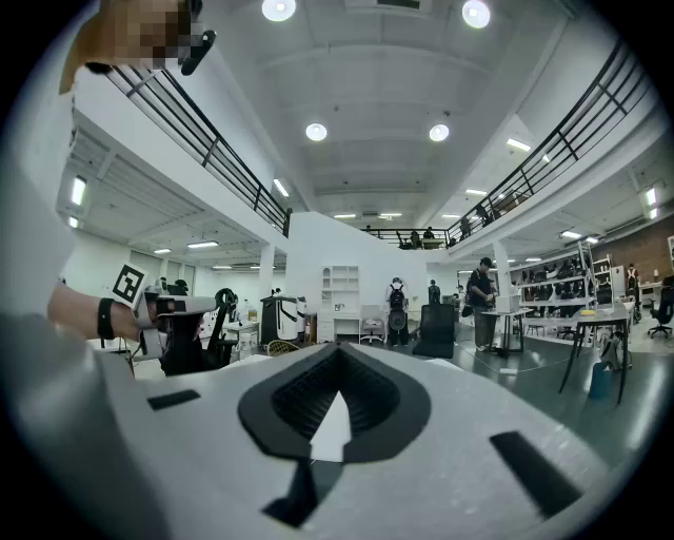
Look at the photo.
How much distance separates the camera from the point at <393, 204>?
7.89 metres, roughly.
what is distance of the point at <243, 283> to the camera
Its depth is about 6.44 metres.
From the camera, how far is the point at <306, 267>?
That's 4.45 metres.
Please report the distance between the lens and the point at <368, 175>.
The camera is 6.14 metres from the point at <368, 175>.
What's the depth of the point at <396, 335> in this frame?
Looks like 3.37 metres.
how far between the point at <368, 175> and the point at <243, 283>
I'd say 7.17 metres.
